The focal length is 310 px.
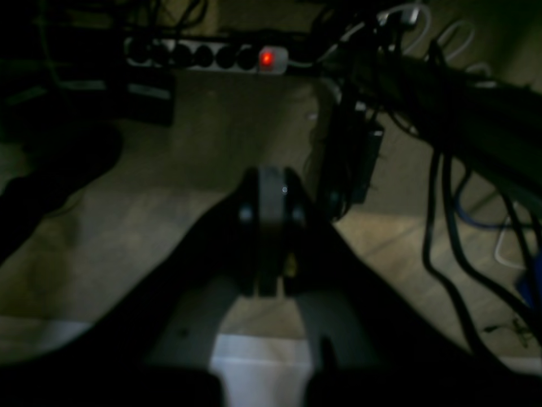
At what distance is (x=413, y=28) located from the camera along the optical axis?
575 millimetres

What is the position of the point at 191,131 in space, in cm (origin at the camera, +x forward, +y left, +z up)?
(72.2, 18.9, 16.8)

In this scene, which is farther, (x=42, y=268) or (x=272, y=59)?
(x=42, y=268)

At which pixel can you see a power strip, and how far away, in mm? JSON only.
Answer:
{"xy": [207, 56], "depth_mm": 575}

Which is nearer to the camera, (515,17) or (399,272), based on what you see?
(515,17)

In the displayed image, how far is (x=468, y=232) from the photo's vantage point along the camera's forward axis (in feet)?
2.847

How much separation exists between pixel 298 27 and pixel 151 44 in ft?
0.934

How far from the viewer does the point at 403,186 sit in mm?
798

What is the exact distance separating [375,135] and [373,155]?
4.4cm

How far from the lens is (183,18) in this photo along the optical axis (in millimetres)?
590

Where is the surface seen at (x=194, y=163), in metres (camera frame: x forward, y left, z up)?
(0.764, 0.192, 0.099)

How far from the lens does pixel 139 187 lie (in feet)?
2.606

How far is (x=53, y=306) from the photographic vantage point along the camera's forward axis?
1006mm

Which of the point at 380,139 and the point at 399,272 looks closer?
the point at 380,139

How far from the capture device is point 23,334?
0.949m

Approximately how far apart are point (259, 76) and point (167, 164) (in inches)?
12.19

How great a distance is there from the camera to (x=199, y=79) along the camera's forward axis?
0.663 m

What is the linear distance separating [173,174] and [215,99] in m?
0.222
